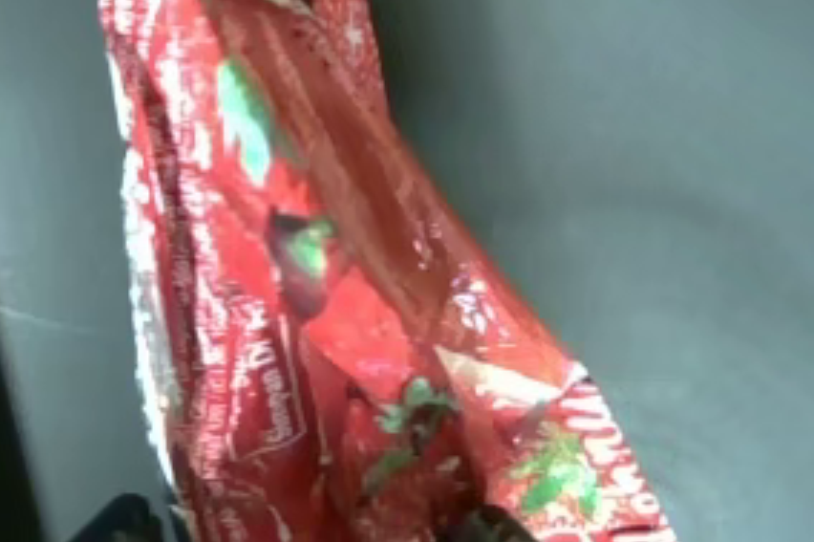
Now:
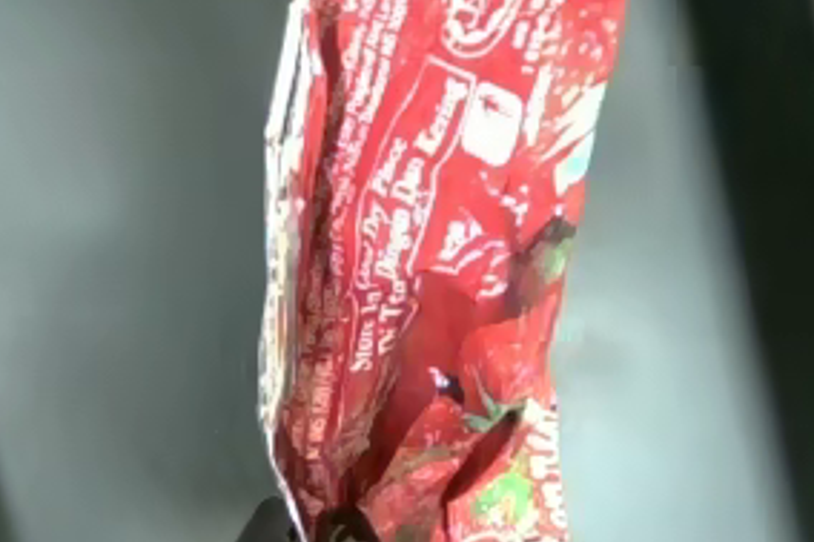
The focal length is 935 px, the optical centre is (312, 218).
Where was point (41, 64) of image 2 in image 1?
out of view
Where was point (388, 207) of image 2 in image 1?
moved
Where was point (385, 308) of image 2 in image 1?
moved
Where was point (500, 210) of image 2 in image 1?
moved
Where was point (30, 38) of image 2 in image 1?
out of view
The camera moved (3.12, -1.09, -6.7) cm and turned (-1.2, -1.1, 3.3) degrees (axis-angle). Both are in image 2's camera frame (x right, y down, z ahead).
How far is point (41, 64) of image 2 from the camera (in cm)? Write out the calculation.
Same point in image 1: out of view, so can't triangulate
Estimated depth ≈ 17.3 cm
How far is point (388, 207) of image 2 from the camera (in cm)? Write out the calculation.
Same point in image 1: it moved, so can't triangulate
Estimated depth ≈ 9.9 cm
